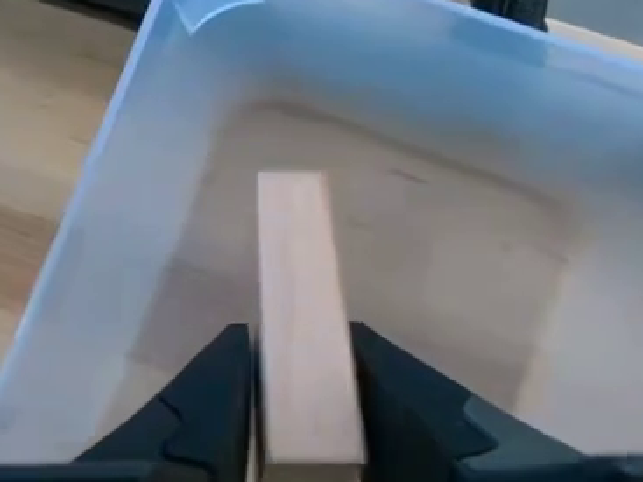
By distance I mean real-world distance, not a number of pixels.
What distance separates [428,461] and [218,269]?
11.4 cm

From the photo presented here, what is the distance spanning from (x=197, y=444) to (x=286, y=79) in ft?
0.422

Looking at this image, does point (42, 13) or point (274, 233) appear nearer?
point (274, 233)

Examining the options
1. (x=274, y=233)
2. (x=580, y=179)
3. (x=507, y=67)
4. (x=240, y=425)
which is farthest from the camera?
(x=580, y=179)

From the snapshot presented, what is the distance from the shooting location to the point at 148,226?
172 millimetres

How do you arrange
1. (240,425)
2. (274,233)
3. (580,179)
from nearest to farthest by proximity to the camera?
1. (240,425)
2. (274,233)
3. (580,179)

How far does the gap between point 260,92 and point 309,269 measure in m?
0.089

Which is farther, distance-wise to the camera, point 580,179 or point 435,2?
point 580,179

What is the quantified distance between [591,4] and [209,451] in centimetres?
128.4

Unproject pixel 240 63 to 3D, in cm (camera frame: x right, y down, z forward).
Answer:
(-2.3, -5.0, 15.9)

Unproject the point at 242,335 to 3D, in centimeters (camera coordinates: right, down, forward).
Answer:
(-1.4, 1.7, 9.8)

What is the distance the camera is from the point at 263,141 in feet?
0.580

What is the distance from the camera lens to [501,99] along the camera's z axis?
0.469 feet

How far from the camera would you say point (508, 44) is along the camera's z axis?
120mm

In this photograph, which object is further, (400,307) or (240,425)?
(400,307)

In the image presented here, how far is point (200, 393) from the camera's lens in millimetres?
74

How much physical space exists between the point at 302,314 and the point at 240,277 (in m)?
0.079

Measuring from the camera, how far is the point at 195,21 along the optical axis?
121 mm

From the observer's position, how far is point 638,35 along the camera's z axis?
1141 millimetres

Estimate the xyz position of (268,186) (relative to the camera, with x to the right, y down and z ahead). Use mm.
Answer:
(-11, -11, 119)

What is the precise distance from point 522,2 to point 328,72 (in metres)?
0.050

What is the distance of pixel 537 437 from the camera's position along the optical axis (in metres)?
0.068

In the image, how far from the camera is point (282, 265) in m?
0.103
